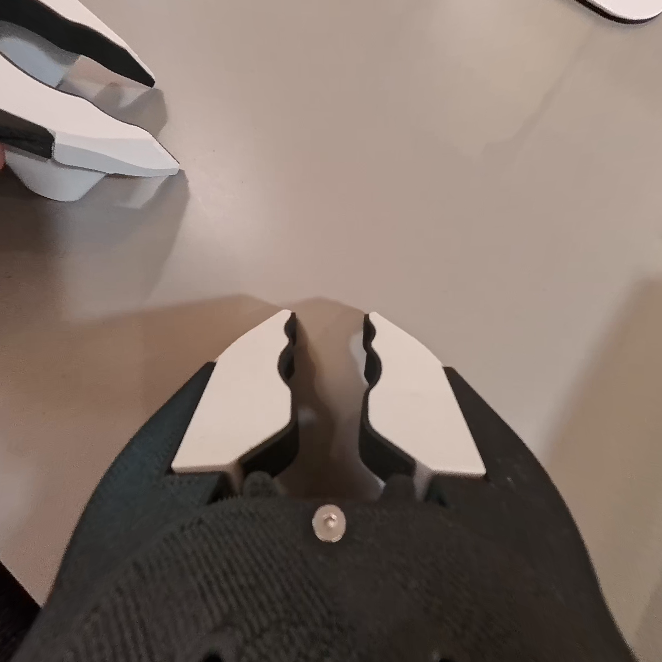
Prompt: is the point at (615, 457) behind the point at (625, 161) depth-wise
Response: Nope.

Prompt: From this vantage point, how far off is the point at (23, 34)? (in cm)
Response: 13.4 cm.

Prompt: what depth is the point at (623, 399) at
(in cm)
Response: 14.3 cm.

Prompt: Give me the range from the camera to the table @ (394, 161). (in cm)
Response: 16.8 cm.

Prompt: Of the point at (182, 22) and the point at (43, 477), which has the smaller depth?
Response: The point at (43, 477).

Prompt: How far into the scene is the point at (660, 406), counting from the camera? (in cm)
Response: 14.3 cm.

Prompt: What is the true 3D distance from the table @ (394, 161) to the point at (182, 22)? (in cm)
Response: 17.1 cm.

